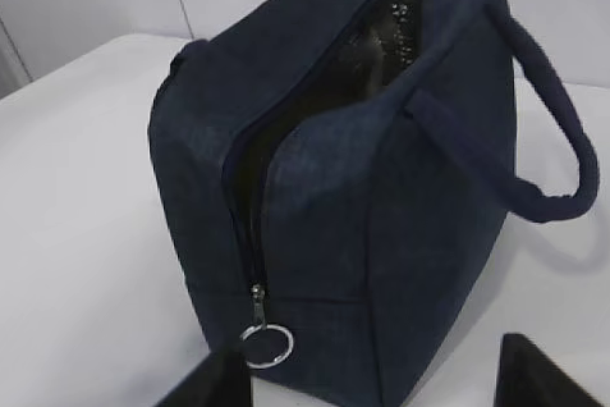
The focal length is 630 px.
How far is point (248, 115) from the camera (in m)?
0.284
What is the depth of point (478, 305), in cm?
41.5
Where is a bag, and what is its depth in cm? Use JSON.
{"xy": [334, 136], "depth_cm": 26.1}
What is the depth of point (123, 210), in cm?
55.5
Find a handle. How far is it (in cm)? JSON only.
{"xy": [521, 196], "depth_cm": 27.1}
